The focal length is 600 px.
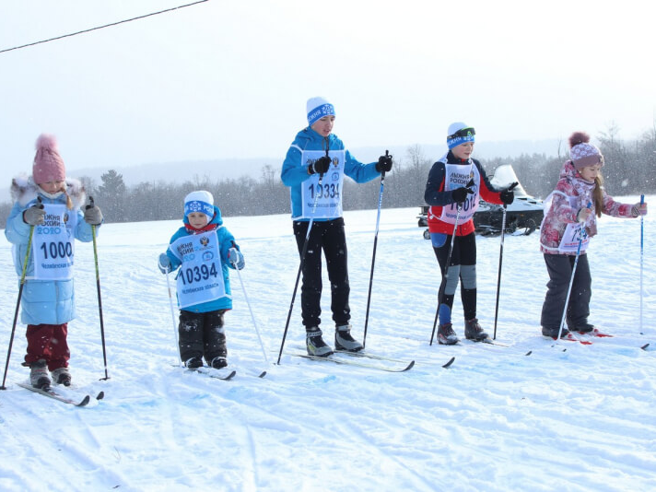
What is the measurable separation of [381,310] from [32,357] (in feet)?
14.1

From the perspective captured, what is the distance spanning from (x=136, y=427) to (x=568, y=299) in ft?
11.9

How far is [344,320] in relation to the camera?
504 centimetres

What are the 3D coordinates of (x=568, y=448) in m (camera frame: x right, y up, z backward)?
(1.09, -0.92, -2.74)

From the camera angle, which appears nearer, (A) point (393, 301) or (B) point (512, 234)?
(A) point (393, 301)

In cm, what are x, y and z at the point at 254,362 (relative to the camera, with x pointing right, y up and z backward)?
(-59, -93, -483)

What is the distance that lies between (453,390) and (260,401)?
1171mm

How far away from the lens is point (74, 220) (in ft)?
14.6

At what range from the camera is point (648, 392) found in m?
3.46

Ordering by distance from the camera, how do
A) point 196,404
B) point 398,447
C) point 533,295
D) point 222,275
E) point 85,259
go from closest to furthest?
point 398,447 → point 196,404 → point 222,275 → point 533,295 → point 85,259

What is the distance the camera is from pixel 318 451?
2.83 m

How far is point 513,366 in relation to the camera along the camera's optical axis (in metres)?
4.21

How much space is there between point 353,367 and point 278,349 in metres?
1.19

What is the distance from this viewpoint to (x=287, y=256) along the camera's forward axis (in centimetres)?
1310

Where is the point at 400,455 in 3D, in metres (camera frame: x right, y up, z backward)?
(0.33, -0.95, -2.74)

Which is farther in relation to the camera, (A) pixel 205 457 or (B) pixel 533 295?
(B) pixel 533 295

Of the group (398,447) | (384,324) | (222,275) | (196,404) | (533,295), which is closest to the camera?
(398,447)

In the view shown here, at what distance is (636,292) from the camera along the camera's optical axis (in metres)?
7.67

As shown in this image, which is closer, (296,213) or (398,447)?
(398,447)

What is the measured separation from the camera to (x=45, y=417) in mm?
3495

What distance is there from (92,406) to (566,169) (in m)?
4.34

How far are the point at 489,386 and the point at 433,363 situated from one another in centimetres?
71

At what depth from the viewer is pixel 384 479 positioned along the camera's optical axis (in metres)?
2.50
